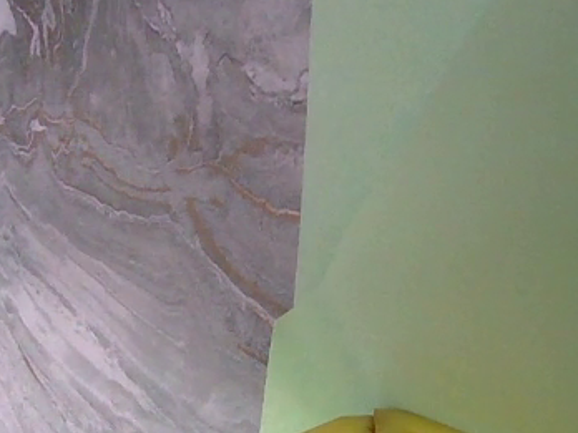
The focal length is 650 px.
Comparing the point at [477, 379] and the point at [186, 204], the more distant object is the point at [186, 204].
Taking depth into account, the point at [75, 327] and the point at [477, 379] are 5 in apart.
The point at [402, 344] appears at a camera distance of 3 in.
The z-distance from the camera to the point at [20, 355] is 9 in.
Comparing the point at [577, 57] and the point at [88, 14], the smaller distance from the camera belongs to the point at [577, 57].
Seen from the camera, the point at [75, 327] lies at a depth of 7 in.
